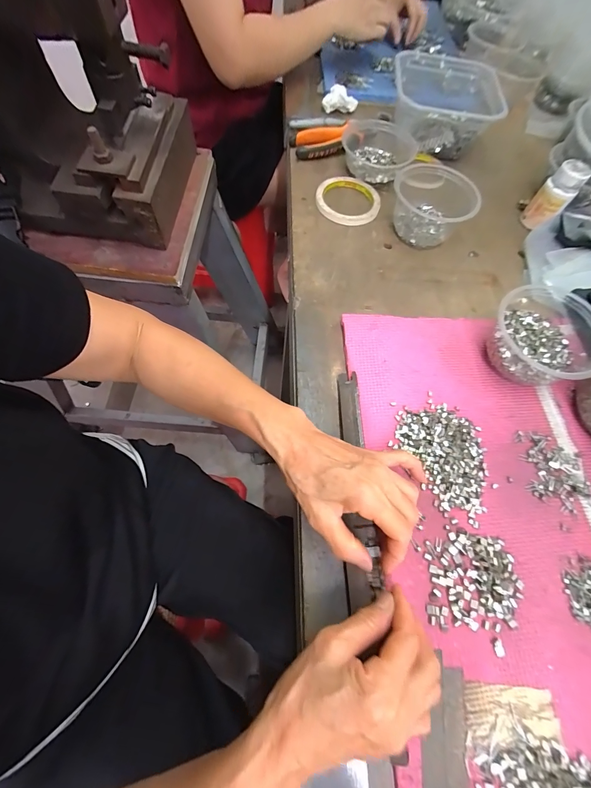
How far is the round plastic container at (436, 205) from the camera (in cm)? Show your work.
Endpoints: (394, 205), (480, 205)
True span ≈ 12.6 cm
Span in the image = 480 - 394 = 86 px
Focal length ≈ 330 px
Depth = focal length · true span / span in the image = 330 · 12.6 / 86 = 48.3 cm
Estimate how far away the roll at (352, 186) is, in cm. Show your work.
Endpoints: (315, 201), (380, 201)
True span ≈ 10.0 cm
Span in the image = 380 - 315 = 65 px
Depth = focal length · true span / span in the image = 330 · 10.0 / 65 = 50.8 cm
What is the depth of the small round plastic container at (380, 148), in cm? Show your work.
Endpoints: (344, 152), (418, 152)
True span ≈ 11.9 cm
Span in the image = 418 - 344 = 74 px
Depth = focal length · true span / span in the image = 330 · 11.9 / 74 = 53.1 cm
